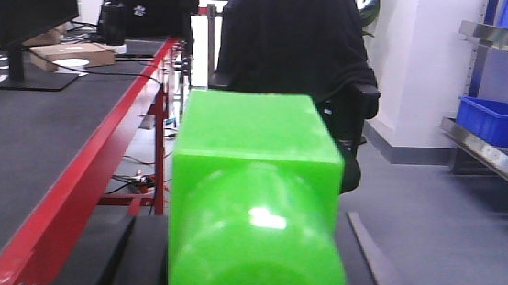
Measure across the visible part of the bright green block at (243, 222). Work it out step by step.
Physical size ≈ 3.1 cm
Edges: (170, 222), (334, 222)
Size in the image = 334 - 170 = 164 px
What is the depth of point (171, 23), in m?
2.165
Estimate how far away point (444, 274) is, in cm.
178.4
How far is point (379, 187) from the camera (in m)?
2.444
